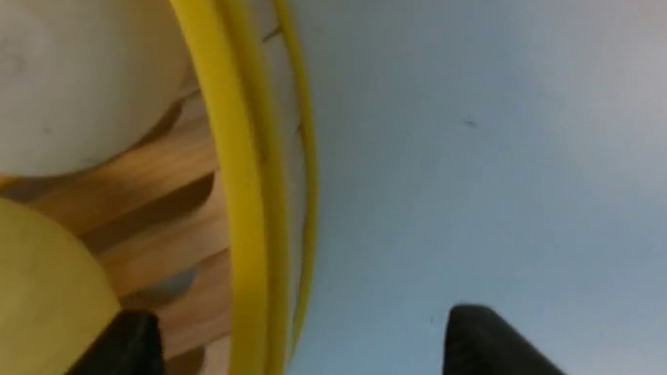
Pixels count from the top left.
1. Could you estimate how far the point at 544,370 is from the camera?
9.9 cm
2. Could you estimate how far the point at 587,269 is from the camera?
18.5 cm
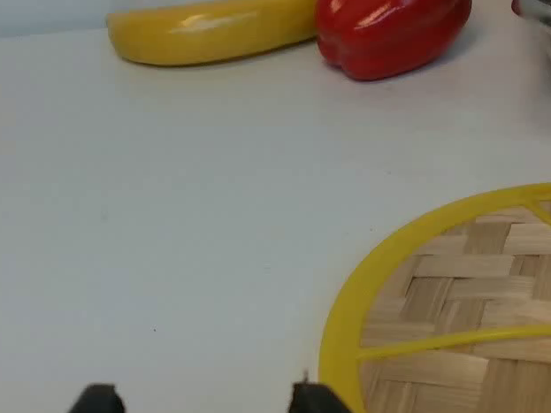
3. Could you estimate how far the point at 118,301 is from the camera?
34.2 cm
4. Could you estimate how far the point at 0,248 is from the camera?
37.2 cm
